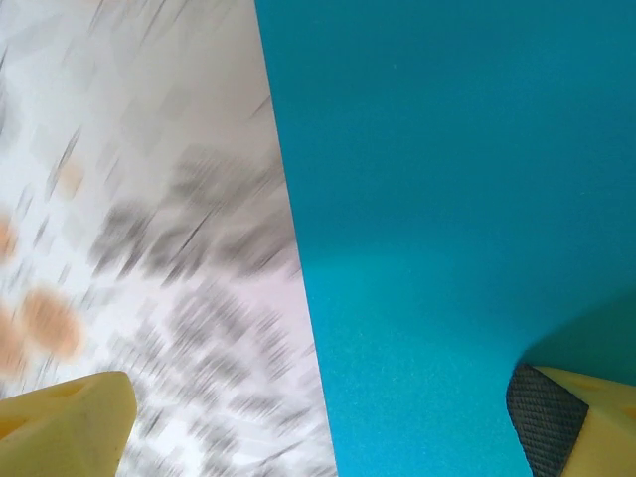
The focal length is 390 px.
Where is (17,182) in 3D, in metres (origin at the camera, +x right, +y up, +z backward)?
(-0.103, 0.019, -0.131)

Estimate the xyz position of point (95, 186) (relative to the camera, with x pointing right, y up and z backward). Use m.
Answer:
(-0.069, 0.016, -0.119)

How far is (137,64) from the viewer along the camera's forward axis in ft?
0.331

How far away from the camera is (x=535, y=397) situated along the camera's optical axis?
8.4 cm

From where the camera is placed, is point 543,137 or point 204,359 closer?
point 543,137

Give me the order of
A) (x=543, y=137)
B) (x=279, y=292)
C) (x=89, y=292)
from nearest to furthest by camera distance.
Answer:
(x=543, y=137)
(x=279, y=292)
(x=89, y=292)

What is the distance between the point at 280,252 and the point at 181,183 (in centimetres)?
3.4

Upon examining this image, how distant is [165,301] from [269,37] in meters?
0.085

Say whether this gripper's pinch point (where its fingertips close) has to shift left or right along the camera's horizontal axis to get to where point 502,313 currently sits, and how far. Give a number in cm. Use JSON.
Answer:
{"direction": "right", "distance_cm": 4.1}

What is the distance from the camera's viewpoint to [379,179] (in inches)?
3.51

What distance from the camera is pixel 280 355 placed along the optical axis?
0.115 meters

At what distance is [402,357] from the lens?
101 mm

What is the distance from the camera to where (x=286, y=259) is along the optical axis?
10.4 centimetres

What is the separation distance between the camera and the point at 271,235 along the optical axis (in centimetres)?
10.3

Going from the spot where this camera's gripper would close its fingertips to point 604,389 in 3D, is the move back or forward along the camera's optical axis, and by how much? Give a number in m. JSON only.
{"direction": "back", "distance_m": 0.018}

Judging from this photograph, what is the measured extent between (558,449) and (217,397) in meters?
0.099

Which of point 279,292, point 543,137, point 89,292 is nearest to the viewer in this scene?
point 543,137

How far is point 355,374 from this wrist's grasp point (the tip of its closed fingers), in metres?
0.017

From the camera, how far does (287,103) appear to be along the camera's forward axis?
3.58 inches

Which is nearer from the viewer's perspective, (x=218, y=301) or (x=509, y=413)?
(x=509, y=413)

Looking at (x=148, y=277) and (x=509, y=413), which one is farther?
(x=148, y=277)

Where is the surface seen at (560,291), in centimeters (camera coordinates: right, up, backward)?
(5.2, -1.2, -8.4)

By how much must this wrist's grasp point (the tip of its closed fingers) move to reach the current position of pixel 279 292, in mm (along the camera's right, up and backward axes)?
(-13, 20, -15)

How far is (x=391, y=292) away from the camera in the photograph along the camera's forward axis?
0.318 ft

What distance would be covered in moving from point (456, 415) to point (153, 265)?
98 millimetres

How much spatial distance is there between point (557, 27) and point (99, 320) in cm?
15.6
